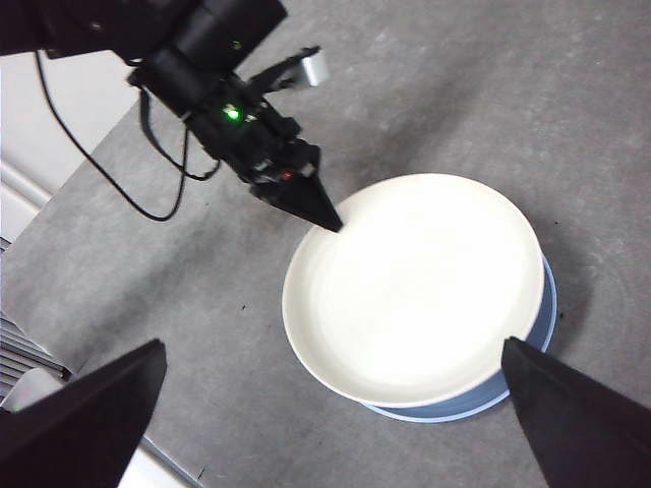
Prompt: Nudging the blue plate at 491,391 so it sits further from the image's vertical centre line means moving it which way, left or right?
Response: Right.

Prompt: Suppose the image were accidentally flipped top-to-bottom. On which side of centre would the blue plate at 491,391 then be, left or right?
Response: Right.

